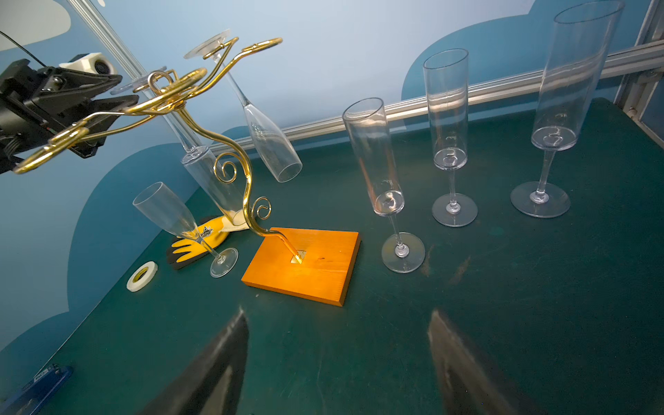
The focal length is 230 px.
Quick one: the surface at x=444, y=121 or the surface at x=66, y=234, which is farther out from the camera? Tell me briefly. My answer is the surface at x=66, y=234.
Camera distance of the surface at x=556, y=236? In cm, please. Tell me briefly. 32.3 cm.
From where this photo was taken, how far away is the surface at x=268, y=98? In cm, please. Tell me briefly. Roughly 68.8 cm from the viewpoint.
